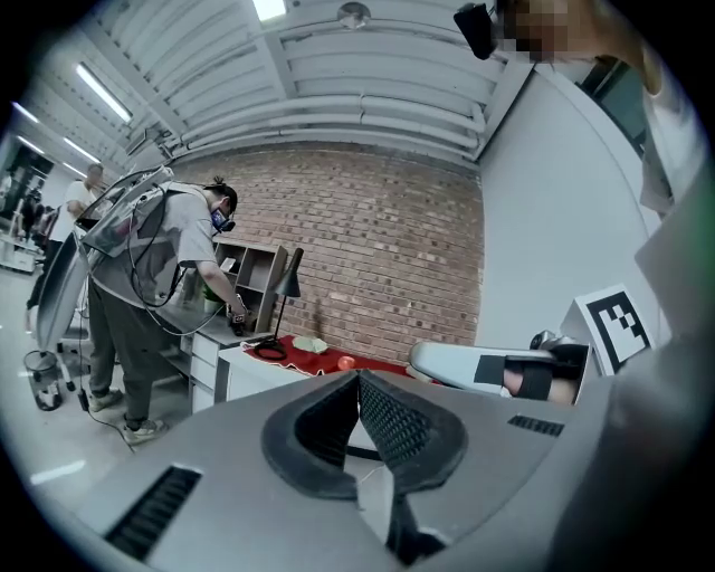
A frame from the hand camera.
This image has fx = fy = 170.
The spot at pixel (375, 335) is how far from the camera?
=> Maybe 1074 mm.
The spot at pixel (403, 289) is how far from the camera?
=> Maybe 1109 mm.
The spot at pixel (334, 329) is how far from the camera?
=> Maybe 1094 mm.
